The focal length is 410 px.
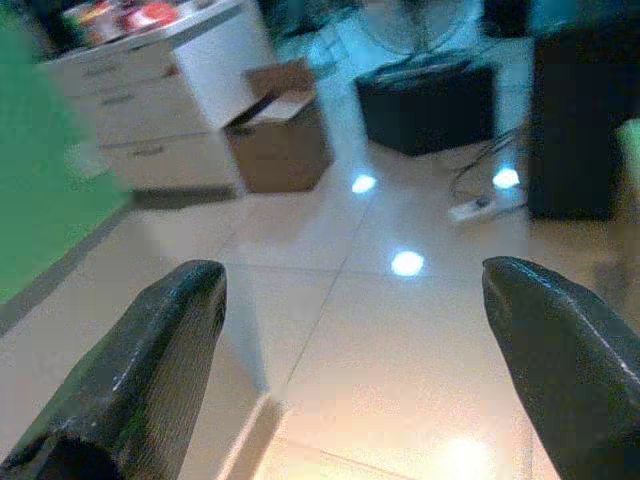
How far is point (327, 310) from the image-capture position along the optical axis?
112.6cm

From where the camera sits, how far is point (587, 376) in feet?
0.216

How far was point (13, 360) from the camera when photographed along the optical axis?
469mm

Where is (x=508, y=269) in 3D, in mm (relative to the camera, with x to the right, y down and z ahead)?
(41, 6, 92)

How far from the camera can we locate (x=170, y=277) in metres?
0.084

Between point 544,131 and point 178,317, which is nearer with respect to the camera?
point 178,317

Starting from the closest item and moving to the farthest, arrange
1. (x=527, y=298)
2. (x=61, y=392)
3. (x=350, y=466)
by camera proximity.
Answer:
(x=61, y=392), (x=527, y=298), (x=350, y=466)

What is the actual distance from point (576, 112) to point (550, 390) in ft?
3.368

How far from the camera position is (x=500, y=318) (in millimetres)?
93

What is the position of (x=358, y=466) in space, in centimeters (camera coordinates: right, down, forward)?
(6.5, 44.8, 80.9)

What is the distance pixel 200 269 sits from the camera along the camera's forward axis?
8.9 cm

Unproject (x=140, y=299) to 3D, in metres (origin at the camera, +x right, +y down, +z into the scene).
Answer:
(-0.035, 0.011, 0.077)

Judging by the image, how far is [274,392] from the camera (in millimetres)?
980

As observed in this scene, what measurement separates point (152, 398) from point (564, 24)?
1.048 m

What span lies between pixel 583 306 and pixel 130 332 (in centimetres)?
7.9

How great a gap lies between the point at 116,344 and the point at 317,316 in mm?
1072

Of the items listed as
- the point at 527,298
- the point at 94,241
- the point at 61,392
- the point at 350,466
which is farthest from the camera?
the point at 350,466

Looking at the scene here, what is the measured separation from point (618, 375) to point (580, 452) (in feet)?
0.056

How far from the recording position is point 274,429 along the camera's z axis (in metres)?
0.913

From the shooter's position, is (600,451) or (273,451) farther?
(273,451)

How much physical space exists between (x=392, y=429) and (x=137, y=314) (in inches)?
34.43

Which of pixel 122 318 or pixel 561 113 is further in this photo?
pixel 561 113

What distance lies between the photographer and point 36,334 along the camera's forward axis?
19.23 inches
